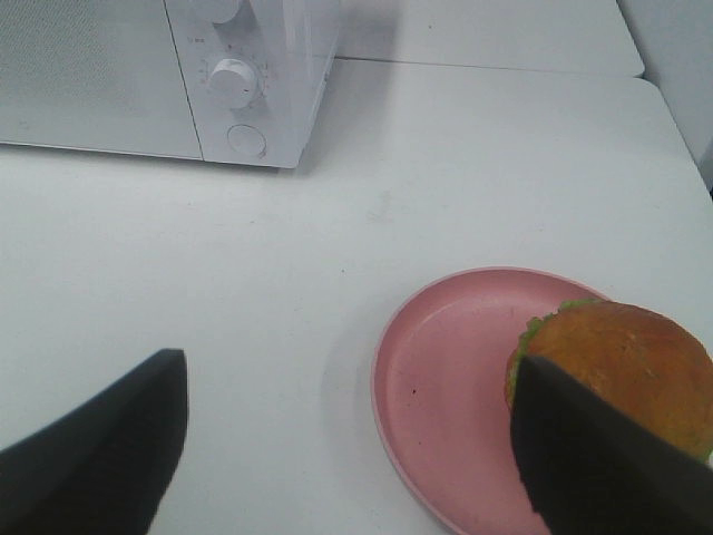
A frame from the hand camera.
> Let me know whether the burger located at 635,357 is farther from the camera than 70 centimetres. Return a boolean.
false
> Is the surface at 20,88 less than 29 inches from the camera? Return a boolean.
true
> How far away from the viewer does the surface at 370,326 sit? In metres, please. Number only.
0.427
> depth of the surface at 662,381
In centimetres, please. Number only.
28.6
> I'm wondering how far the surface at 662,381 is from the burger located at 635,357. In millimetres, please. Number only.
16
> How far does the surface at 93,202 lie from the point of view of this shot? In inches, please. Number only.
20.6
